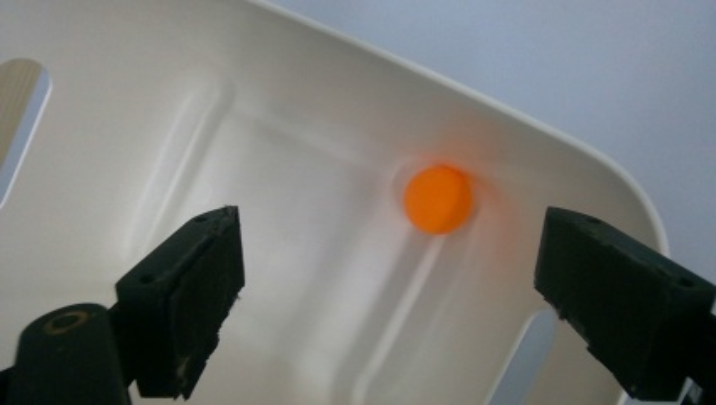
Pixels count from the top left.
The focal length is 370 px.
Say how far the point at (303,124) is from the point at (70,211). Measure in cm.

16 cm

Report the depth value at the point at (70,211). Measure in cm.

23 cm

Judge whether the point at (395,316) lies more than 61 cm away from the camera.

No

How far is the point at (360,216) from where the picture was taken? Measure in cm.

25 cm

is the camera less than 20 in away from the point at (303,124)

Yes

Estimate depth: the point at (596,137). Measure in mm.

231 mm

